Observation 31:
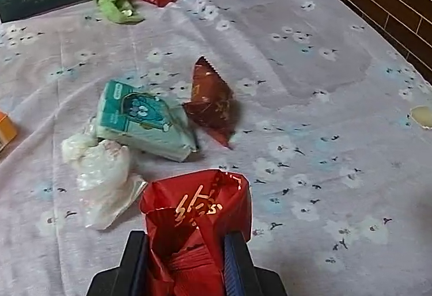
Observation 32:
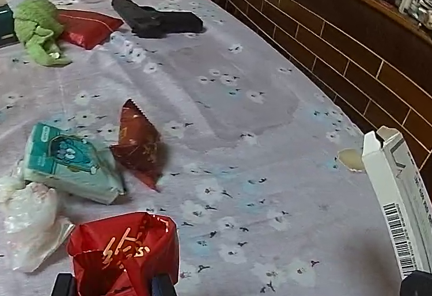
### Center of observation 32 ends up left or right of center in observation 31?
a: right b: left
a

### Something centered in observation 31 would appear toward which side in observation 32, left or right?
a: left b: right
a

